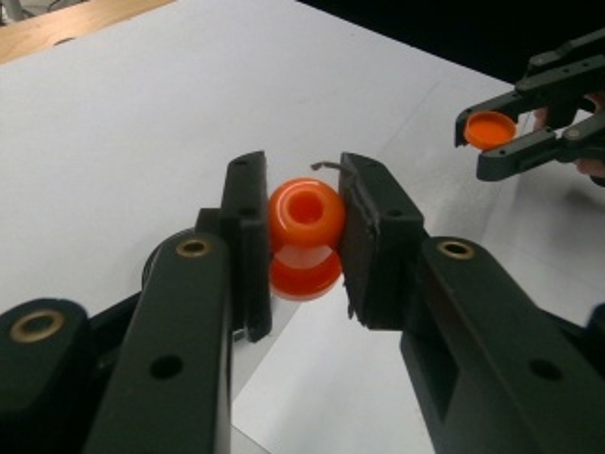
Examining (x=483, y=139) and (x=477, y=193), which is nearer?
(x=483, y=139)

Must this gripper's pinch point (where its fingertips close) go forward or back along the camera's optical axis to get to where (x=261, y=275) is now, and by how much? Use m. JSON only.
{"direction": "back", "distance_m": 0.028}

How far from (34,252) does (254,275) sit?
19.0 centimetres

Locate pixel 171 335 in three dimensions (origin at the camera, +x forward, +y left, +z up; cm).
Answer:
(5.4, 1.8, -1.5)

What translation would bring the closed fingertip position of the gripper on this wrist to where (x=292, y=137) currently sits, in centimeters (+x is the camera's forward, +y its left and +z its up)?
(21.6, 0.6, 6.6)

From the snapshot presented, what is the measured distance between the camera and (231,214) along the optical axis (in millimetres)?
79

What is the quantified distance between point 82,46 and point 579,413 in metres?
0.424

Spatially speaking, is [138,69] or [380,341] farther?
[138,69]

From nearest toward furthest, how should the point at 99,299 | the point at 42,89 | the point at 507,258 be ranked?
the point at 99,299, the point at 507,258, the point at 42,89

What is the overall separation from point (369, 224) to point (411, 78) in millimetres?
387

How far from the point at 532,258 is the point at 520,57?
367 mm

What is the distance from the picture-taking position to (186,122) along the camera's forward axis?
1.022 ft

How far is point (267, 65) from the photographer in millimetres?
392

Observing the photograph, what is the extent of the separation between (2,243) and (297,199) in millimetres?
197

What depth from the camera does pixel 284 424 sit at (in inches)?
7.17

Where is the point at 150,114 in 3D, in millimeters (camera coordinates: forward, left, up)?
(309, 118, 87)

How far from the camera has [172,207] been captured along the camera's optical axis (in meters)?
0.253

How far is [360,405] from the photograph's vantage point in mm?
195

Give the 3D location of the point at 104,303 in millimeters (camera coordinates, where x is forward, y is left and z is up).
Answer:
(202, 101, -39)

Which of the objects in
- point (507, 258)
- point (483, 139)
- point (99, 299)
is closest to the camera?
point (99, 299)

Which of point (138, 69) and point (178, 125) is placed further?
point (138, 69)

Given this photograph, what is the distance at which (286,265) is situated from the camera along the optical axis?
0.343 feet

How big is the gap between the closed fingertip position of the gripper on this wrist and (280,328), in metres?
0.120

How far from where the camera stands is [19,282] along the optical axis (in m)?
0.199

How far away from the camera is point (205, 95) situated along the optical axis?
0.339 metres

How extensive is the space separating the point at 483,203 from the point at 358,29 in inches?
11.30

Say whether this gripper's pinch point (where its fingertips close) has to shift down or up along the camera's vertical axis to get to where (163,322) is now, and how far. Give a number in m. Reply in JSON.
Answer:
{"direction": "down", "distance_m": 0.018}
